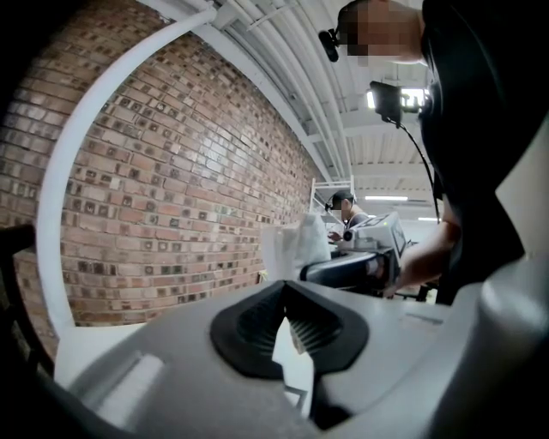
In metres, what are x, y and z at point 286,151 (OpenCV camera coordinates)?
(0.114, -0.803, 1.475)

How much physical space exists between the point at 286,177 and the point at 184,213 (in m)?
1.188

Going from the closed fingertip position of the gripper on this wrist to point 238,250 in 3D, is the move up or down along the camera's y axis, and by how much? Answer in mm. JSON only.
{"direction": "down", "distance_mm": 200}

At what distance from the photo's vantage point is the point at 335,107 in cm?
119.8

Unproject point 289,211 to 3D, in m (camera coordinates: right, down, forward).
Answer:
(0.159, -0.070, 1.599)

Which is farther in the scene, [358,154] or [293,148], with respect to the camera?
[358,154]

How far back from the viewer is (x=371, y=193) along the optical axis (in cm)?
307.6

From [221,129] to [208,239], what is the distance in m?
0.721

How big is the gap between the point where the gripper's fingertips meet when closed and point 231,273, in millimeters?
908

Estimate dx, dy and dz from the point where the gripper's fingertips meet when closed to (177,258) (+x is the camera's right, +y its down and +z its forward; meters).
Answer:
(-0.529, 0.165, 0.452)

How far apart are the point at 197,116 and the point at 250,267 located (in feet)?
3.809

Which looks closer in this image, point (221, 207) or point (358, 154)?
point (221, 207)

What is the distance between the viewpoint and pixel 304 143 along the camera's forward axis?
1.860 m

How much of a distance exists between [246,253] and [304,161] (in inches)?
66.24

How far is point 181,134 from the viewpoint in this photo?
524mm

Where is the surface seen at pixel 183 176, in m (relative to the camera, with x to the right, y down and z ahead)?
(-0.489, -0.214, 0.573)

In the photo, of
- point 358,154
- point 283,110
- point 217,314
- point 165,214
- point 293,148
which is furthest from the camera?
point 358,154

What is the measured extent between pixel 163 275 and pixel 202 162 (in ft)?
2.135

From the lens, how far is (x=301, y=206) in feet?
6.307

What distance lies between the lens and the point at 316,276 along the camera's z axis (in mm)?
100

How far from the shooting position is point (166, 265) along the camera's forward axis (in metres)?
0.513

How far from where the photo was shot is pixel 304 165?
1.985 meters

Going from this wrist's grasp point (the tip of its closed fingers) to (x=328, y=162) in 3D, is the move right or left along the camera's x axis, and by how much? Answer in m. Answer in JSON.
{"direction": "right", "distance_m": 1.083}

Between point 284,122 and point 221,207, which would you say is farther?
point 284,122

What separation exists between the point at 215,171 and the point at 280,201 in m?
0.792

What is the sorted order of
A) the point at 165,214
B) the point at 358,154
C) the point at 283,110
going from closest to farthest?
1. the point at 165,214
2. the point at 283,110
3. the point at 358,154

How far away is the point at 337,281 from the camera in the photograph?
3.88 inches
